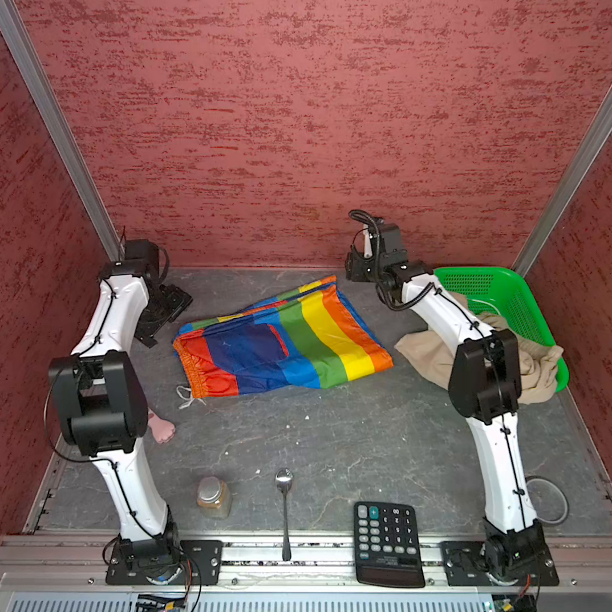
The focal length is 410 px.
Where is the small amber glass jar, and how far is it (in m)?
(214, 497), 0.723 m
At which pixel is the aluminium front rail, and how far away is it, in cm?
(41, 564), 76.2 cm
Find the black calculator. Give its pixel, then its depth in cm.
(388, 546), 75.5 cm
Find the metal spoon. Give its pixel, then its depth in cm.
(285, 478), 84.4 cm
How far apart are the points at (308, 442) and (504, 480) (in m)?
0.401
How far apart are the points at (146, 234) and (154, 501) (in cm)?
76.9
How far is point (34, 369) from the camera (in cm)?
85.7
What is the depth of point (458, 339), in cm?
64.2
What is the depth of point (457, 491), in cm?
84.5
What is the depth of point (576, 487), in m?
0.851
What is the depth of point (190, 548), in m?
0.764
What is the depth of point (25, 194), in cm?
84.1
